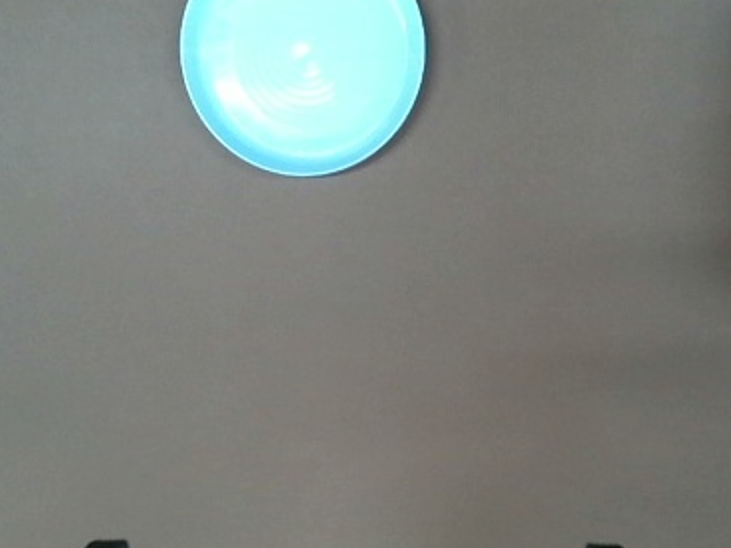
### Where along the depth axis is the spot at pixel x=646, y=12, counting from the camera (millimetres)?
570 millimetres

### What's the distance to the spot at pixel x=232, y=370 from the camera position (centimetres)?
64.5 centimetres

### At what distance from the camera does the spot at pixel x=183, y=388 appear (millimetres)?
651 millimetres

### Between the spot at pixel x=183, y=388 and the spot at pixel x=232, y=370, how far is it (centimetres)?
4.6 centimetres

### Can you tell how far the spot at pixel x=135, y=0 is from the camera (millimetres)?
606 millimetres

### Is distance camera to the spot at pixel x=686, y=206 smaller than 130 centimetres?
Yes

